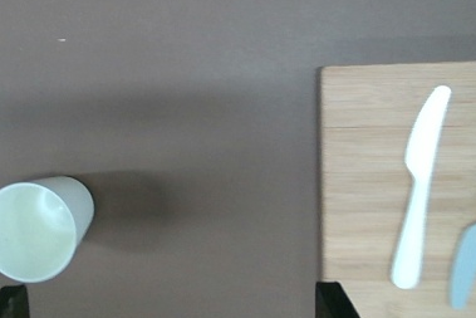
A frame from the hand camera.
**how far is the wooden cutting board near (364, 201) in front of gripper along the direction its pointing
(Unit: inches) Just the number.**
9.5

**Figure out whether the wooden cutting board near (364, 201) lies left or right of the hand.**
right

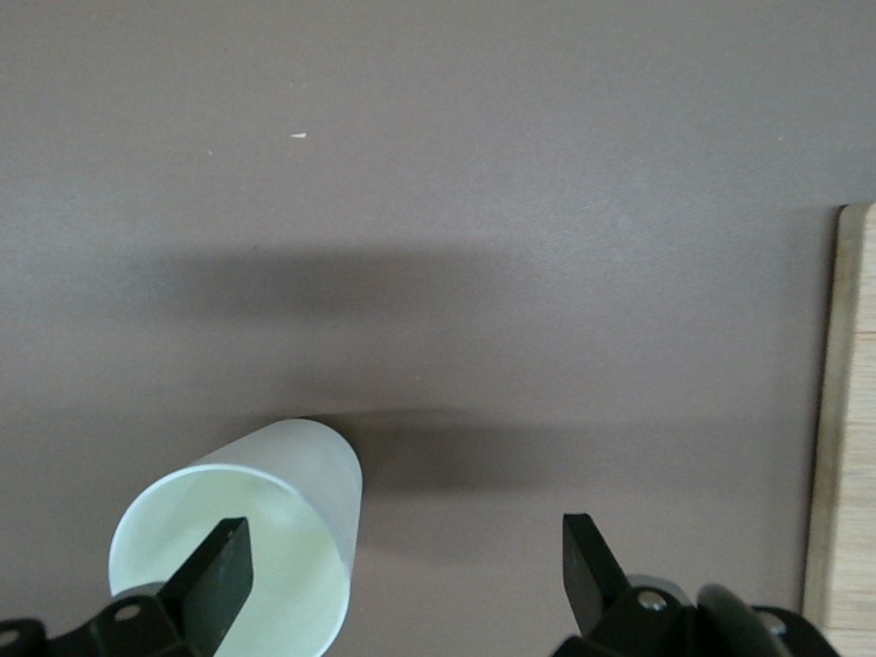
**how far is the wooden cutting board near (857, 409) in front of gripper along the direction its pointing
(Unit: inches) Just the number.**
2.1

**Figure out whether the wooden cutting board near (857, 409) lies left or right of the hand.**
right

